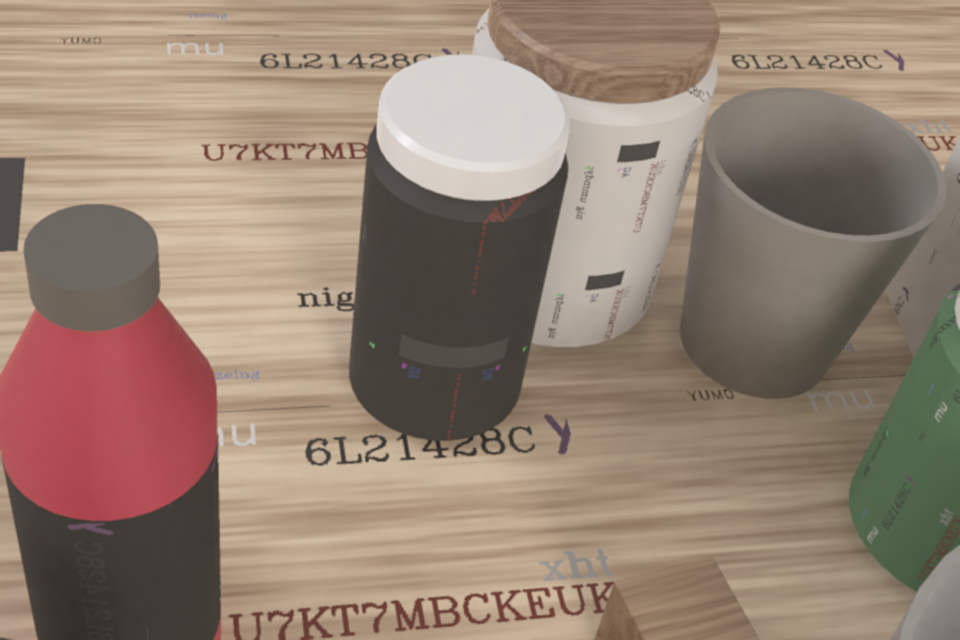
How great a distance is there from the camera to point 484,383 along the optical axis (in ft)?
1.563

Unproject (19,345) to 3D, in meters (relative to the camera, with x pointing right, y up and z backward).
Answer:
(-0.113, -0.006, -0.328)

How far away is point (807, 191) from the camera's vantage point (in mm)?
547

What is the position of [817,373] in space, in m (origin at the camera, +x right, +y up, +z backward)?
(0.134, -0.021, -0.532)

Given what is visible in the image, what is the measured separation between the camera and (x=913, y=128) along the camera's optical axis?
688 millimetres

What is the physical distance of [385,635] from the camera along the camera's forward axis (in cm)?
43.9

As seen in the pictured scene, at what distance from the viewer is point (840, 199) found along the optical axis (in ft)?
1.776

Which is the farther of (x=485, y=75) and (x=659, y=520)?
(x=659, y=520)

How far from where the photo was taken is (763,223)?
46.8 cm

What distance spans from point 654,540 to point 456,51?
12.10 inches

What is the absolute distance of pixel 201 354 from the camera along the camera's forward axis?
35.1cm

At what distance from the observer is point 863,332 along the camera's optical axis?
57.3 centimetres

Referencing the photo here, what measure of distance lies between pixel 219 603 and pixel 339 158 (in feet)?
0.846

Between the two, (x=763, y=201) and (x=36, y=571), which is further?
(x=763, y=201)

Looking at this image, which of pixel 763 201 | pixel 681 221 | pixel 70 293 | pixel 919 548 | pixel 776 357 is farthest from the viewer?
pixel 681 221

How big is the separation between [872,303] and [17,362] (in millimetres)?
316

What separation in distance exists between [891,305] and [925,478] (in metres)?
0.157

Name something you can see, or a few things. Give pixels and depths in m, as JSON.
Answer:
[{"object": "cup", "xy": [785, 272], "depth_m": 0.479}, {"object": "bottle", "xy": [110, 440], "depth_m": 0.323}]
